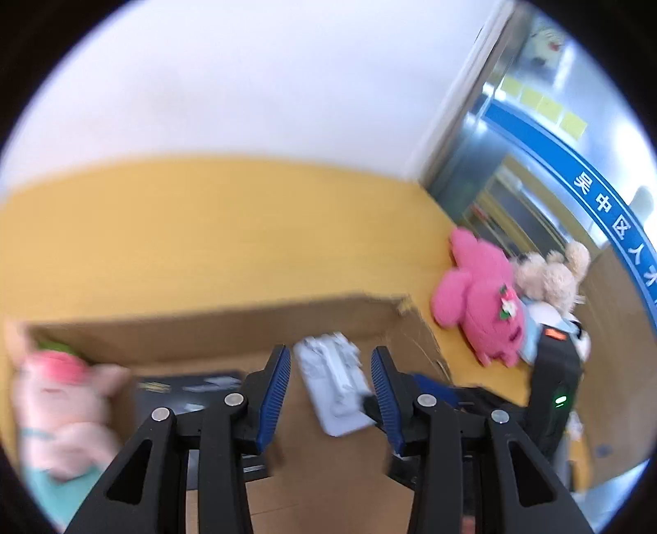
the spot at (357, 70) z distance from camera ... 45.4cm.
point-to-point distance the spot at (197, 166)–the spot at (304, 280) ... 39.1cm.
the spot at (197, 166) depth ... 47.5cm.
